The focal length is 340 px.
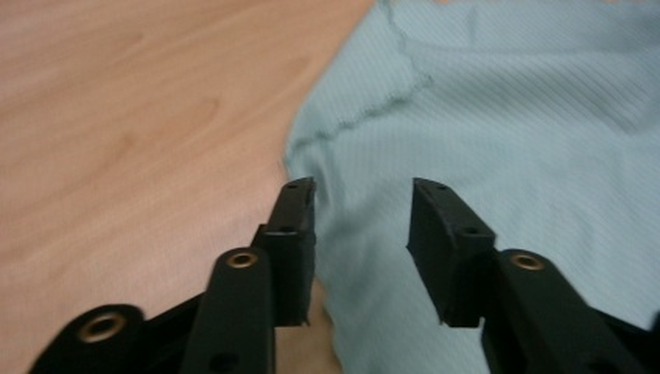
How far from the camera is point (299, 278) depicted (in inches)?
2.95

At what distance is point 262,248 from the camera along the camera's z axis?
2.87 inches

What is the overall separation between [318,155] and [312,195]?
57 mm

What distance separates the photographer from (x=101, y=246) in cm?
13.3

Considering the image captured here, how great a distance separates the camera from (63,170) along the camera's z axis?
148mm

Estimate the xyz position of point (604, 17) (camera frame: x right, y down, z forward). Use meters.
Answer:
(0.152, -0.094, 0.186)

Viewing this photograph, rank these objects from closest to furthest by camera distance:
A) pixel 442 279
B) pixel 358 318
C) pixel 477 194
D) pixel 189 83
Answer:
pixel 442 279, pixel 358 318, pixel 477 194, pixel 189 83

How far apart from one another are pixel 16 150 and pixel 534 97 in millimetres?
243

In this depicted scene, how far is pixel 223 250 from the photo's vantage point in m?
0.133

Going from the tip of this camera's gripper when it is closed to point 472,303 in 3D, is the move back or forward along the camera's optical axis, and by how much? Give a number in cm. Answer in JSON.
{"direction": "back", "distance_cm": 3.9}

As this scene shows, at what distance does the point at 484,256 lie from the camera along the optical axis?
0.071m

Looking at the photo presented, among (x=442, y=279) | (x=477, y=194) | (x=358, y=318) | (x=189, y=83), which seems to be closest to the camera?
(x=442, y=279)

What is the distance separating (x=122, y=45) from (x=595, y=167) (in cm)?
23.9

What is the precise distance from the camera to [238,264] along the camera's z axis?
0.069 m

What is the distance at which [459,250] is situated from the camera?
2.81 inches

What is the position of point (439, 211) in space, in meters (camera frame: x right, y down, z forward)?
(0.026, 0.006, 0.081)

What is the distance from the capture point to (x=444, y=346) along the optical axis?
0.118 meters

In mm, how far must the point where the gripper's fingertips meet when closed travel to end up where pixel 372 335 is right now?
46

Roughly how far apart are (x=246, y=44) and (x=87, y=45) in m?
0.085

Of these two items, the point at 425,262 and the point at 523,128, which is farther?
the point at 523,128

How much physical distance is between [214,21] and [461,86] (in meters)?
0.138

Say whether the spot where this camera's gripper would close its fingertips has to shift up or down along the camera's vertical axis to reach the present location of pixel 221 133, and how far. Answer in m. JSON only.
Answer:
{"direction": "up", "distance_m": 0.032}

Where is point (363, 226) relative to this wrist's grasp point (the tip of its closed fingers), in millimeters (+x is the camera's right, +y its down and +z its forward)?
(4, 8, 23)

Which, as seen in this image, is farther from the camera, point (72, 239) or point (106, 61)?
point (106, 61)

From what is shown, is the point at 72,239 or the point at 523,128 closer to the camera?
the point at 72,239

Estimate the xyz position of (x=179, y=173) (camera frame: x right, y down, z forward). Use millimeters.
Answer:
(-65, -6, 147)

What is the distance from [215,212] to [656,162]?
0.629 ft
